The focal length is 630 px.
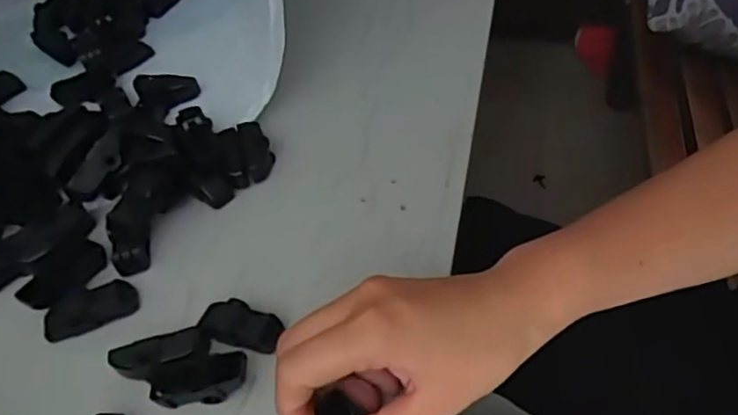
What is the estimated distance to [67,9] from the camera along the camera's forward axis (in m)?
0.580

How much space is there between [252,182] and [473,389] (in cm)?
21.7

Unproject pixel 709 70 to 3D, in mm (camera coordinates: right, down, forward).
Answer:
(444, -176, 753)

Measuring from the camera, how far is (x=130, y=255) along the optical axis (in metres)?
0.406

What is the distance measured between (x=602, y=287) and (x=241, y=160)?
0.247 m

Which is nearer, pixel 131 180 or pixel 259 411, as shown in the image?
pixel 259 411

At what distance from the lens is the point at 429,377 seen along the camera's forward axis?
28.5 cm

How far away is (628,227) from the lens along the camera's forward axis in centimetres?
31.3

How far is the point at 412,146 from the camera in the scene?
0.432 metres

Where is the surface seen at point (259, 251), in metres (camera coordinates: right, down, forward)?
(-0.063, 0.026, 0.409)

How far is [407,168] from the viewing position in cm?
42.3

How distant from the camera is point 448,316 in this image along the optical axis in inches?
11.32

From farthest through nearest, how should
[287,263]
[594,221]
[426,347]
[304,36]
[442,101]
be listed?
[304,36] → [442,101] → [287,263] → [594,221] → [426,347]

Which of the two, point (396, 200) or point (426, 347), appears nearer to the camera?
point (426, 347)

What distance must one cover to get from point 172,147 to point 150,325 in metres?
0.111

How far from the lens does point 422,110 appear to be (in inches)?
17.71

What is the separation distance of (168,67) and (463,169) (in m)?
0.268

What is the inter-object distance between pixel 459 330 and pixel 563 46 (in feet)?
3.475

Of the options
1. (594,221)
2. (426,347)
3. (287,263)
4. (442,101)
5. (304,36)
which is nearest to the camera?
(426,347)

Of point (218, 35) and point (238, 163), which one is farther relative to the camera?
point (218, 35)

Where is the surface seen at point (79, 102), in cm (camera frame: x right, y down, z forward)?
(-20.7, -8.0, 50.2)

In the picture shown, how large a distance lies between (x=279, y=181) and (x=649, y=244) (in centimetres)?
24.3

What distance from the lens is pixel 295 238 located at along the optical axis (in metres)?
0.410
